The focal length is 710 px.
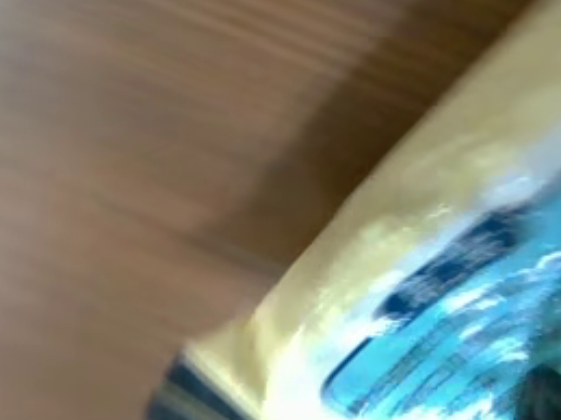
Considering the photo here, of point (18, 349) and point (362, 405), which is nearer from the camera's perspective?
point (362, 405)

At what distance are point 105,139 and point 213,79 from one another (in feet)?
0.08

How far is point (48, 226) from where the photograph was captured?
5.29 inches

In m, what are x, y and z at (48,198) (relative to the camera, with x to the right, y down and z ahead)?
(-0.044, -0.002, 0.129)

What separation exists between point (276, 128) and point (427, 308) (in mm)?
36

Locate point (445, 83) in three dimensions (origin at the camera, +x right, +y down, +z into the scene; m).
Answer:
(0.023, -0.018, 0.098)

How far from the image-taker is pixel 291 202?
0.388 ft

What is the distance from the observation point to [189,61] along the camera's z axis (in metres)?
0.10

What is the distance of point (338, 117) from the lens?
0.11 meters

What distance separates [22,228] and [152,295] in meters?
0.03

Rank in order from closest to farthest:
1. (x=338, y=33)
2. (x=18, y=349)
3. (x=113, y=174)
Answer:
(x=338, y=33)
(x=113, y=174)
(x=18, y=349)

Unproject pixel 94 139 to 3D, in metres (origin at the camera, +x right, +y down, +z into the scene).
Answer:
(-0.032, -0.012, 0.118)

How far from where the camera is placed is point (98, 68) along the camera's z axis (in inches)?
4.25

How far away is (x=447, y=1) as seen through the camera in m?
0.09

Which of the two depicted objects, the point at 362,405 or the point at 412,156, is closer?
the point at 412,156

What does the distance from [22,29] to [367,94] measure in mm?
54

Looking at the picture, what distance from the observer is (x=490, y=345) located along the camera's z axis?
0.378 ft

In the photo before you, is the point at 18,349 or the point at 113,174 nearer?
the point at 113,174

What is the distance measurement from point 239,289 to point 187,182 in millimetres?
26

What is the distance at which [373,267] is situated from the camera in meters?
0.11

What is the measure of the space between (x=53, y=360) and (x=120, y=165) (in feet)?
0.22

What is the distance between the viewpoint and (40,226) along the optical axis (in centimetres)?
13.5

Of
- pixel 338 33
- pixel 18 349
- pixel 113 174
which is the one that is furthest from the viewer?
pixel 18 349
